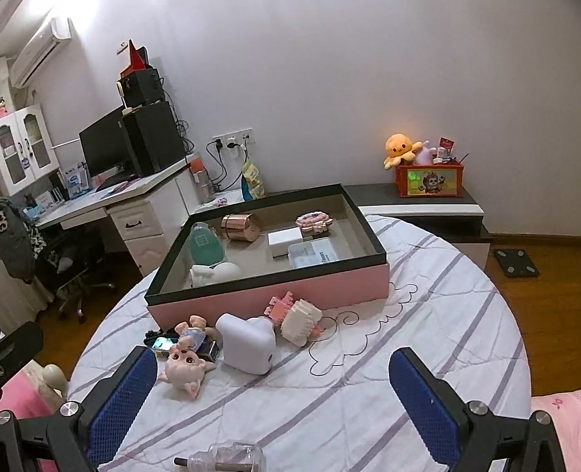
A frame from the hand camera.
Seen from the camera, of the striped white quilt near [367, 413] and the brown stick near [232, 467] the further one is the striped white quilt.
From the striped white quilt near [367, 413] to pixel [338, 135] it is 54.0 inches.
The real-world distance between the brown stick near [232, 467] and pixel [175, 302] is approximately 7.6 inches.
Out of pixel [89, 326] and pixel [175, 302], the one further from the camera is pixel [89, 326].
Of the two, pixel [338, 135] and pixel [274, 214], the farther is pixel [338, 135].
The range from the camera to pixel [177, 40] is 47.4 inches.
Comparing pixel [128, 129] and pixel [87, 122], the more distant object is pixel [87, 122].
